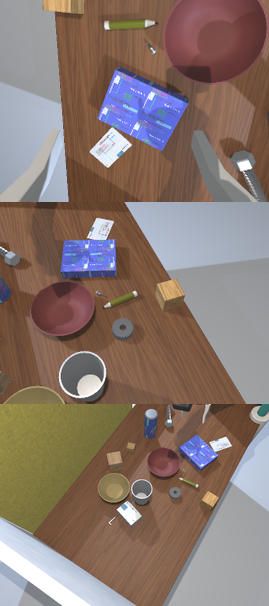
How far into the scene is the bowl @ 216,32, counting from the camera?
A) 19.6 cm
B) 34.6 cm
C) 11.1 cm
B) 34.6 cm
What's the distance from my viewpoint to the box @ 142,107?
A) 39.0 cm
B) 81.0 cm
A) 39.0 cm
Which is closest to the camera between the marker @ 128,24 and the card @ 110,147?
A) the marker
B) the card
A) the marker
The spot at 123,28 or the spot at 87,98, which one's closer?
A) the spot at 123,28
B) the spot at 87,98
A) the spot at 123,28
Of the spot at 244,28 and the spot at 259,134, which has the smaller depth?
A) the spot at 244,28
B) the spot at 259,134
A) the spot at 244,28
